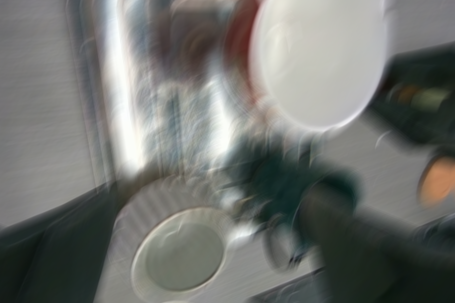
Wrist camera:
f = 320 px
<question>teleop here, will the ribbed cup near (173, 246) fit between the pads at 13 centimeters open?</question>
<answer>yes</answer>
